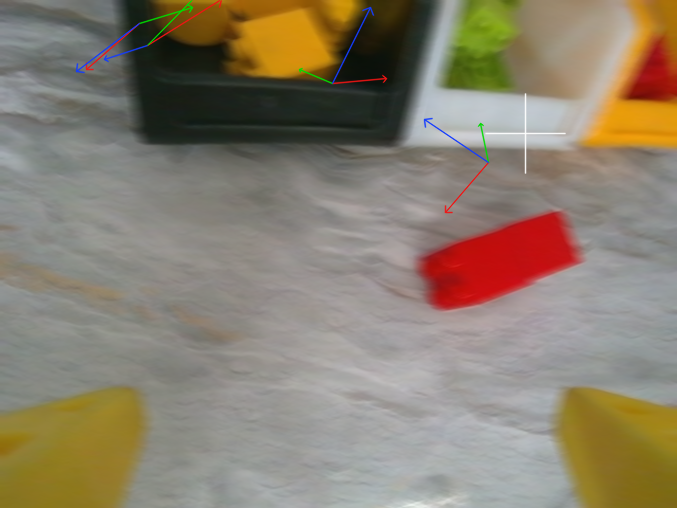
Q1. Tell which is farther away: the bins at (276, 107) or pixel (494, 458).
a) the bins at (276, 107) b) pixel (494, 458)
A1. b

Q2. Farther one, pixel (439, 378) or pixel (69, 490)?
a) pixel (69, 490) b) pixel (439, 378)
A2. b

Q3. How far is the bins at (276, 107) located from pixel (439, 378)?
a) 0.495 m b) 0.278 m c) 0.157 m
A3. c

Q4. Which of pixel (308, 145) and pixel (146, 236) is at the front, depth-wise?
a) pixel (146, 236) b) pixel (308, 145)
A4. a

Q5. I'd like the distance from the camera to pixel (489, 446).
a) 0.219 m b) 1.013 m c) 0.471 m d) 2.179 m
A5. a

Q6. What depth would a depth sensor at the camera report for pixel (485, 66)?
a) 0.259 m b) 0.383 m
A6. a

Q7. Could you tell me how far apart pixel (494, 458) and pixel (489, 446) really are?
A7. 0.007 m.

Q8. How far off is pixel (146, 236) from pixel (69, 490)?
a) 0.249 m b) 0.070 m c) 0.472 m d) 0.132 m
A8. d

